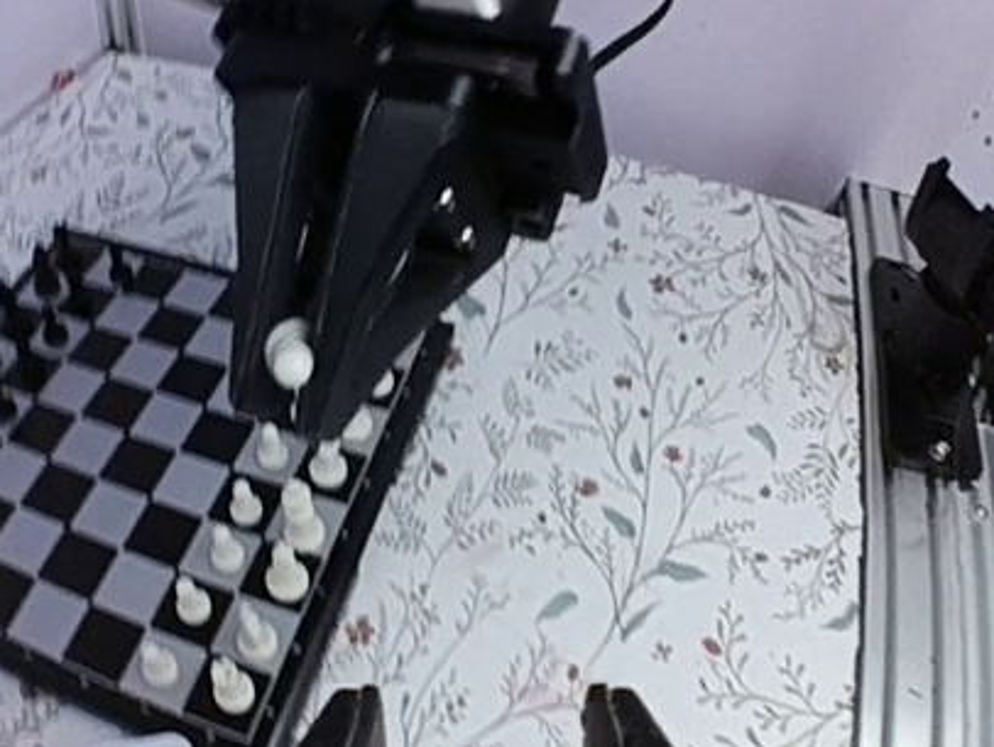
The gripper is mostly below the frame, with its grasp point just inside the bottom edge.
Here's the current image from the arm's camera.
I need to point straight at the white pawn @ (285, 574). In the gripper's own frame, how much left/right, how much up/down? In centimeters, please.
9.0 cm to the left and 17.8 cm down
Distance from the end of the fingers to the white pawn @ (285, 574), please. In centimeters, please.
28.6 cm
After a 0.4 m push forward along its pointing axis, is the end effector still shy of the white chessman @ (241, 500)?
no
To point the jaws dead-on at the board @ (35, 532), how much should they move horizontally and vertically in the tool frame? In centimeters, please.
22.1 cm to the left and 17.1 cm down
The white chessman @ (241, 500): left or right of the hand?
left
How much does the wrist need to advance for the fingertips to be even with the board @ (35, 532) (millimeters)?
212 mm
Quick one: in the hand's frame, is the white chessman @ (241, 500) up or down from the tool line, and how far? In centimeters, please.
16.4 cm down
